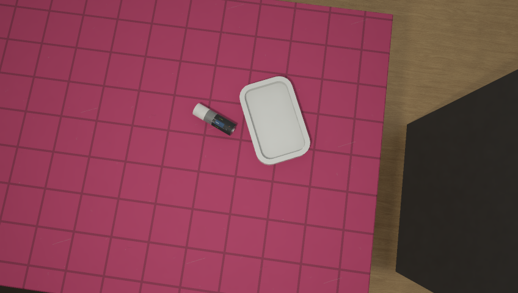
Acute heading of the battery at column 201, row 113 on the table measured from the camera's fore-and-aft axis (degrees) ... 56
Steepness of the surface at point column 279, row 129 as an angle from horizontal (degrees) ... 0
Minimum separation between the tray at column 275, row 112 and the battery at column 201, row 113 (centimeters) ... 1.7
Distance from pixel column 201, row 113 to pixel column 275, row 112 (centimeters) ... 11.7
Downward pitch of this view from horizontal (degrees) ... 82
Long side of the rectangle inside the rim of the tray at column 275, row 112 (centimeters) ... 11.8
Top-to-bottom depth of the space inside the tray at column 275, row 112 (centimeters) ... 1.1
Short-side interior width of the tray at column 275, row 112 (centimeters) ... 7.1
